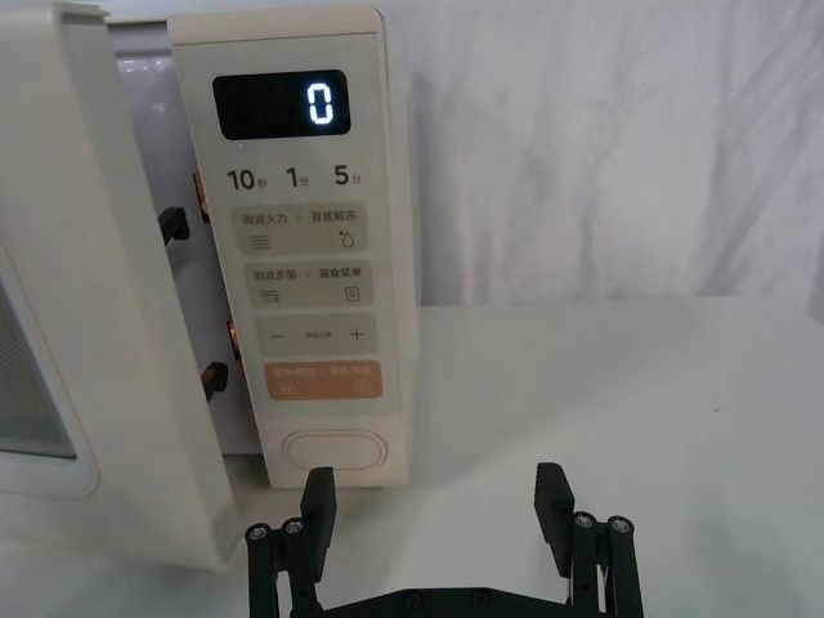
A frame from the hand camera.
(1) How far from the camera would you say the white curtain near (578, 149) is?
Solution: Roughly 53.1 cm.
